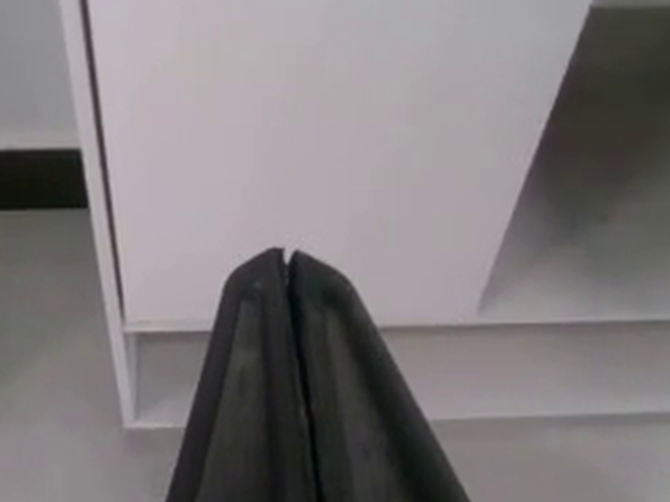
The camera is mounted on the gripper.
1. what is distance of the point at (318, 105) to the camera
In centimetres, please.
Measured from the camera, the point at (318, 105) is 37 centimetres away.
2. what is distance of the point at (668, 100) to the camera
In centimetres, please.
Measured from the camera, the point at (668, 100) is 62 centimetres away.
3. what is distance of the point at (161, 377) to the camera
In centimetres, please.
Measured from the camera, the point at (161, 377) is 53 centimetres away.
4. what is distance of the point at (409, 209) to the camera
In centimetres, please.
Measured from the camera, the point at (409, 209) is 42 centimetres away.
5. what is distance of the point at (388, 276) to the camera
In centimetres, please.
Measured from the camera, the point at (388, 276) is 46 centimetres away.
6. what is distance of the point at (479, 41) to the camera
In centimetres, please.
Measured from the camera, the point at (479, 41) is 36 centimetres away.
